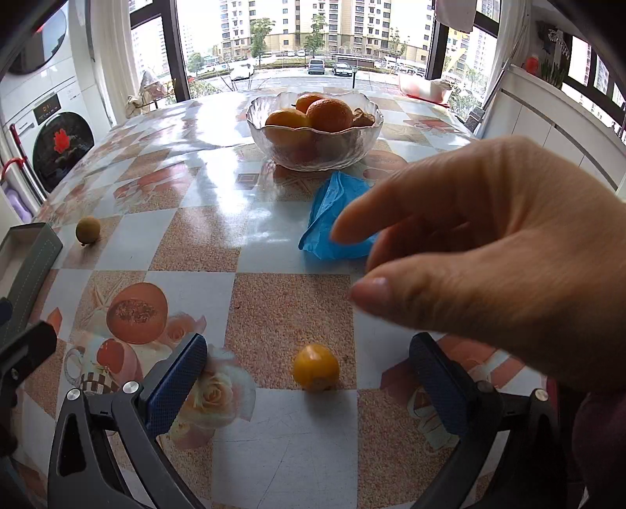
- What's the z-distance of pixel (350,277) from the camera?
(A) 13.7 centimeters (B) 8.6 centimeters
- A
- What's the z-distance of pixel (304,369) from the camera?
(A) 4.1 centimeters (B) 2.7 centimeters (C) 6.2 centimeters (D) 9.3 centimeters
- D
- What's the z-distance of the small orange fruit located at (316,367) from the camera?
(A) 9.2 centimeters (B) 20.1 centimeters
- A
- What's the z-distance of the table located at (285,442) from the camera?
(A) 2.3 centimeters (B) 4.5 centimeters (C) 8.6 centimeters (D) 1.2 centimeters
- C
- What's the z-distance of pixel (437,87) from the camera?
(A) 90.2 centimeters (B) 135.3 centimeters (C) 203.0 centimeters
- A
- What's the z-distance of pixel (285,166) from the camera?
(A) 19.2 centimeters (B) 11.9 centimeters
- A
